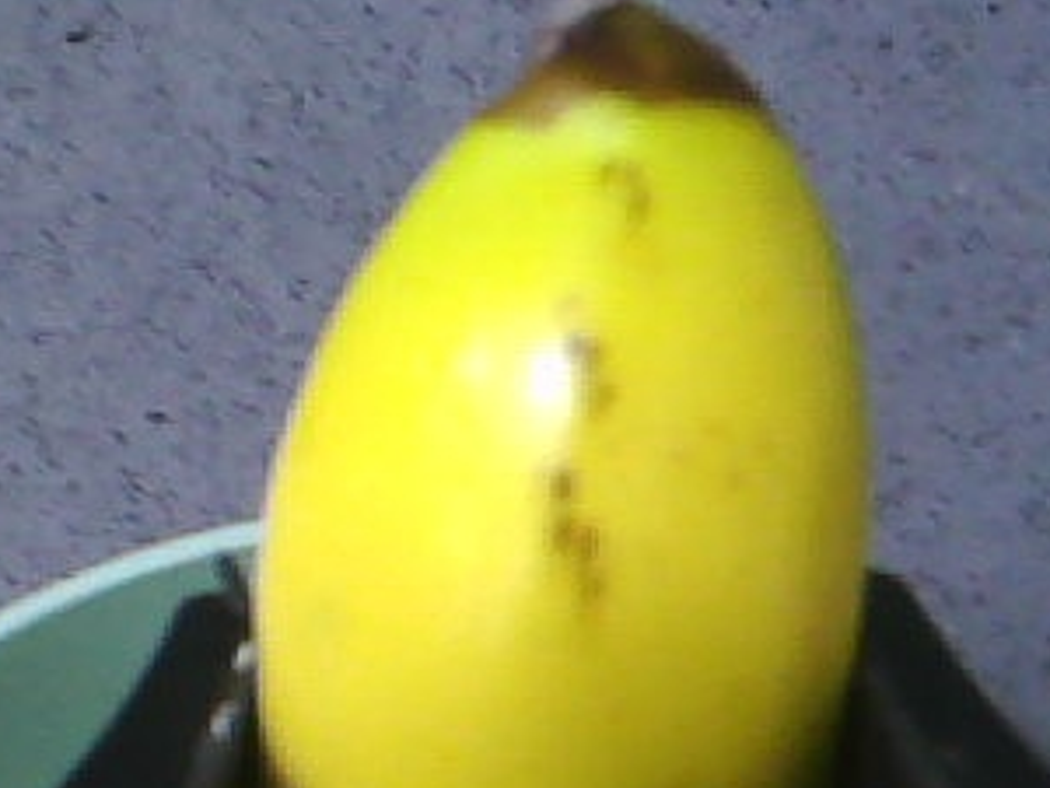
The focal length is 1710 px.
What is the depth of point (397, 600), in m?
0.087
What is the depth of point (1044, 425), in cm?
33.7
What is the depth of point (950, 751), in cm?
8.7
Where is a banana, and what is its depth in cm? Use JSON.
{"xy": [572, 488], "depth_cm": 8.5}
